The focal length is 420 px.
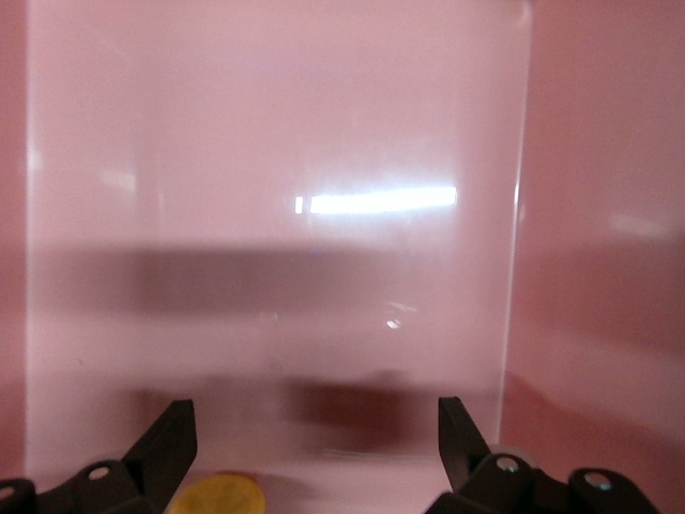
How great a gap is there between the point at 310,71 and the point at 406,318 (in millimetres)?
118

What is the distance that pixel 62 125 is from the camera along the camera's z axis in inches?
7.07

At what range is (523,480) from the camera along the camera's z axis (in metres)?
0.099

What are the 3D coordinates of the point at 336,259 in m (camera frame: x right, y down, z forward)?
(-0.004, 0.000, 0.187)

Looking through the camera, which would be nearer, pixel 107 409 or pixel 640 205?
pixel 640 205

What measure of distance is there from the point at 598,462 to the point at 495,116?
0.139 meters

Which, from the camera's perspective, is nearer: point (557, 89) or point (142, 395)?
point (557, 89)

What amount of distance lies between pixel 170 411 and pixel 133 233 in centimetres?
8.5

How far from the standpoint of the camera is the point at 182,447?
0.455 feet

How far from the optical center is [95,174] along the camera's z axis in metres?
0.182

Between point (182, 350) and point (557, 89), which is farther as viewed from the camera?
point (182, 350)

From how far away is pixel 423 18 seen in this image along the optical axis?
177 millimetres

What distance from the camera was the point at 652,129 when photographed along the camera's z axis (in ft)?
0.377

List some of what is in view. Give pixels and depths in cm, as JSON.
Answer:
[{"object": "cap", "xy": [218, 497], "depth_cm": 18.2}]

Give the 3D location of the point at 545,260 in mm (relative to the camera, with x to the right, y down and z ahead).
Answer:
(79, 1, 164)

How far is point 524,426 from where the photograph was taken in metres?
0.178

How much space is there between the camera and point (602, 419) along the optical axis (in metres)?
0.134

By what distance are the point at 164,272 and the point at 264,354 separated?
0.059m
